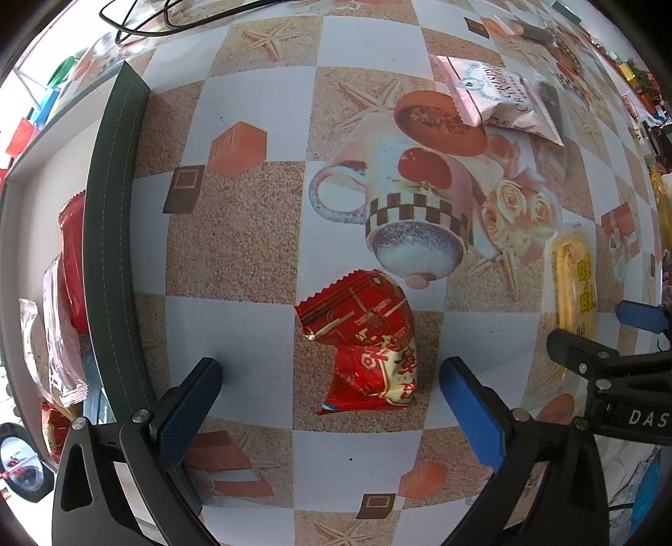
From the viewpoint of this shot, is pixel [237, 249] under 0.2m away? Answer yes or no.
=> yes
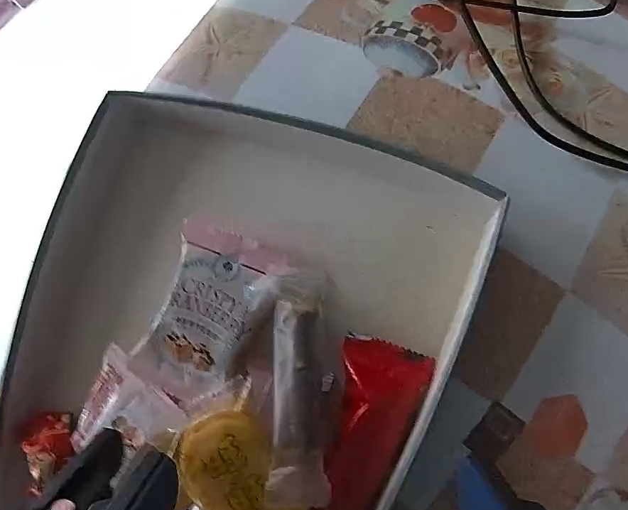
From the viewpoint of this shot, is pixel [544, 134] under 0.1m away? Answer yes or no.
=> no
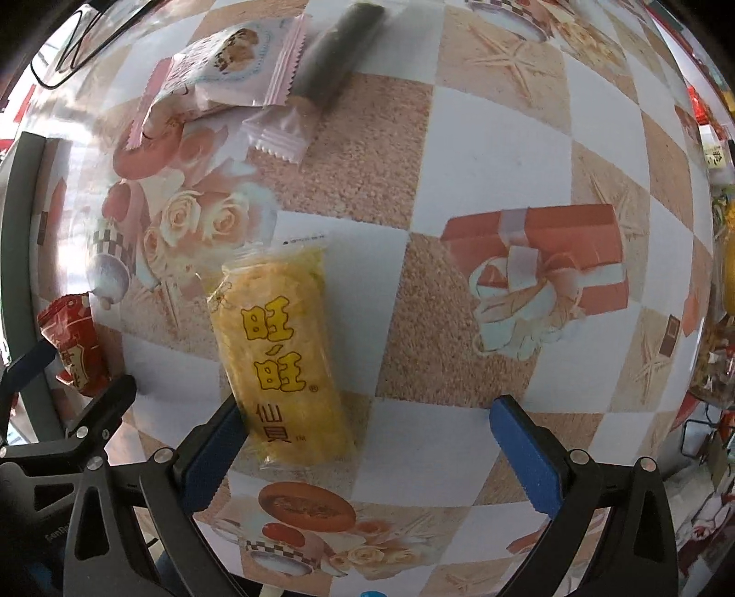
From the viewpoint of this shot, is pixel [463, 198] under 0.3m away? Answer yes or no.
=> yes
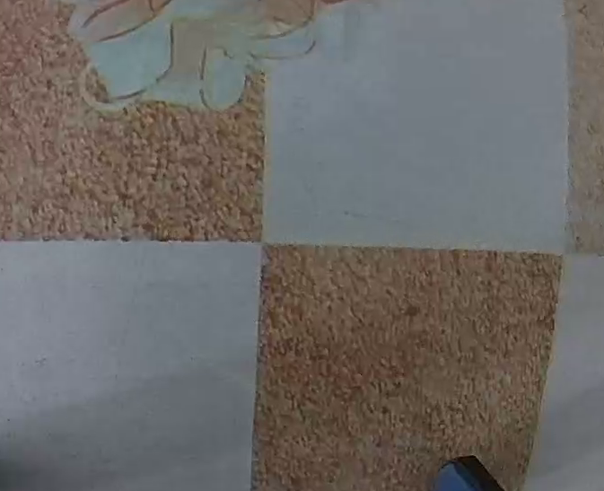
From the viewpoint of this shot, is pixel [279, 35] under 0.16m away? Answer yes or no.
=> yes
